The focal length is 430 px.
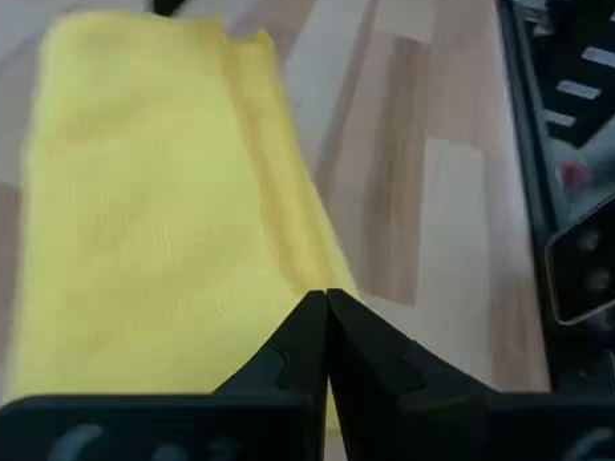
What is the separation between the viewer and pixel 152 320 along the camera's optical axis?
0.139m

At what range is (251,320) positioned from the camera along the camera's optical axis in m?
0.145

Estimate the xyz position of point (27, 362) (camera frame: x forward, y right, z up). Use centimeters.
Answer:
(12.6, -8.6, -4.1)

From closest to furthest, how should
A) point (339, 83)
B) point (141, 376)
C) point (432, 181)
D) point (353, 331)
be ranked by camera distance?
point (353, 331)
point (141, 376)
point (432, 181)
point (339, 83)

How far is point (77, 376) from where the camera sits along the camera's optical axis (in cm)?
12.6

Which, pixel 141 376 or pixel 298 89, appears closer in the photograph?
pixel 141 376

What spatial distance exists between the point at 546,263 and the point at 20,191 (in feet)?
0.725

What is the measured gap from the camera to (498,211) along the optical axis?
0.721 ft

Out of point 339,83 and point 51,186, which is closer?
point 51,186

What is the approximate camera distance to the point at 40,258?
0.145 metres

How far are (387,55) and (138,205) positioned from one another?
204 millimetres

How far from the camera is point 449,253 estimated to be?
19.7 cm

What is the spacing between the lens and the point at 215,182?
17.6cm

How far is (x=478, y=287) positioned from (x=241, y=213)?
0.349ft

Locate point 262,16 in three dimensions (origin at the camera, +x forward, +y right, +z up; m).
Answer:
(0.288, -0.031, 0.144)

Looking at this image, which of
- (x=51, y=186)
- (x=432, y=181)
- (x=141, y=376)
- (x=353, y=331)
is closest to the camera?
(x=353, y=331)

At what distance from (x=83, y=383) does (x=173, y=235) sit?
0.190ft

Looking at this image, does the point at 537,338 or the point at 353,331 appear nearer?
the point at 353,331

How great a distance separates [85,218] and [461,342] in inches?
5.96

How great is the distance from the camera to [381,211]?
20.4 centimetres

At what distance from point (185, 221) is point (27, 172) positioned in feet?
0.220

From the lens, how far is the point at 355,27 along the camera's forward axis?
0.304 m

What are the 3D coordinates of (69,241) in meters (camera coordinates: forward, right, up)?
(0.150, -0.086, -0.004)
